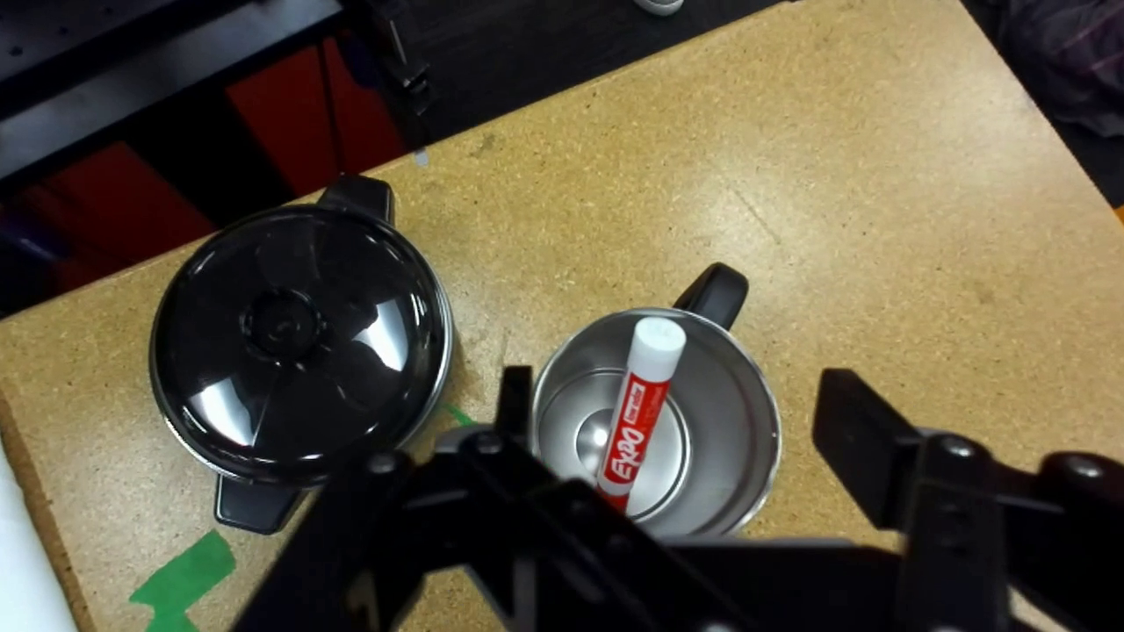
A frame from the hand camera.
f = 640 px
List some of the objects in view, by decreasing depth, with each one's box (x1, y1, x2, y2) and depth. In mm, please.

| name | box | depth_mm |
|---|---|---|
| green tape | [129, 530, 235, 632] | 293 |
| silver metal pot | [528, 263, 781, 536] | 284 |
| black pot lid | [150, 205, 451, 485] | 245 |
| red and white marker | [597, 317, 686, 513] | 225 |

